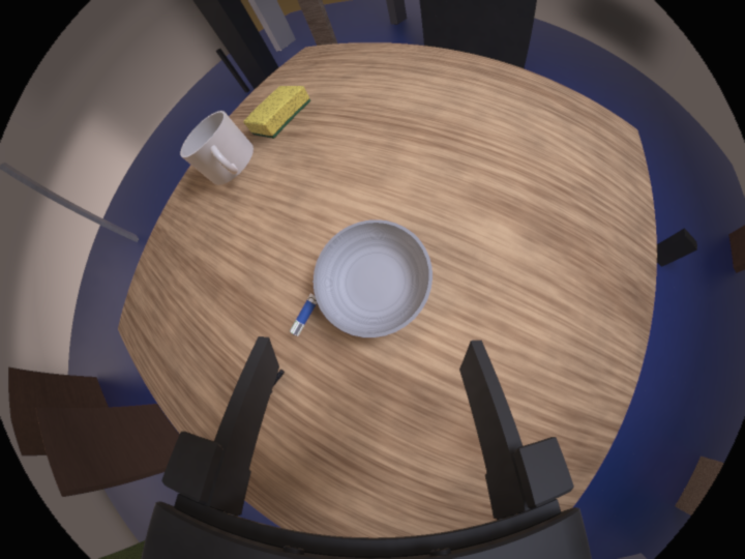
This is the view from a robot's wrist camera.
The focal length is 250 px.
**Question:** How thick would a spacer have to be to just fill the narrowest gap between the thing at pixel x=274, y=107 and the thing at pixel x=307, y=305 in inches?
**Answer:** 10.5 in

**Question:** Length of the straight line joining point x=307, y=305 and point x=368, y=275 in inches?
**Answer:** 2.6 in

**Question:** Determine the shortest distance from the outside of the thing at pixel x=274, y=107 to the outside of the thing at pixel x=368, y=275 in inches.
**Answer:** 9.3 in

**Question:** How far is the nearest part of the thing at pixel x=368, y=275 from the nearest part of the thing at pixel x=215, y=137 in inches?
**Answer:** 7.6 in

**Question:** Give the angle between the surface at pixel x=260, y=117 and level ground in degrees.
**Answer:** 1°

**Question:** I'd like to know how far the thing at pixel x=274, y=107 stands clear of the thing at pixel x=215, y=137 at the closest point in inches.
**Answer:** 0.6 in

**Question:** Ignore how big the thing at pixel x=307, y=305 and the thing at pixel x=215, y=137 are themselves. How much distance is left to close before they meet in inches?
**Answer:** 8.3 in

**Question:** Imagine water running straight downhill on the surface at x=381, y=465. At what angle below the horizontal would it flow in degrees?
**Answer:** 0°

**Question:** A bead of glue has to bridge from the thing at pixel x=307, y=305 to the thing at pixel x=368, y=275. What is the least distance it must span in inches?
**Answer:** 0.5 in

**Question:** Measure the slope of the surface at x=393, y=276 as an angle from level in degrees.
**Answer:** 0°

